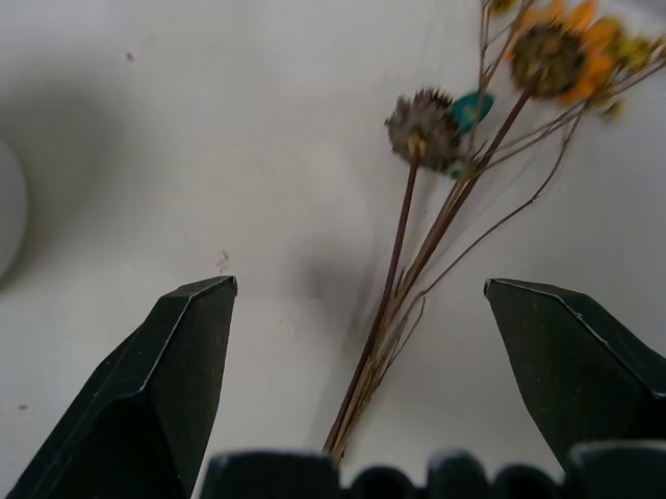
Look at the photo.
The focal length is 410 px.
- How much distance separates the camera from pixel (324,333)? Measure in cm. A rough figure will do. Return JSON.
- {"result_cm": 14}
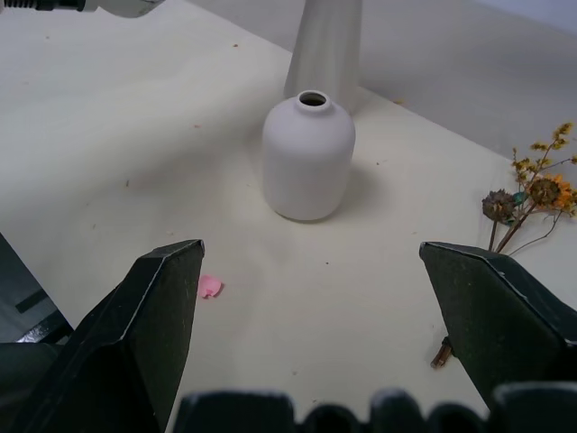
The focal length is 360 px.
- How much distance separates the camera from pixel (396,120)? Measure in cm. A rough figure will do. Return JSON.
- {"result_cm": 41}
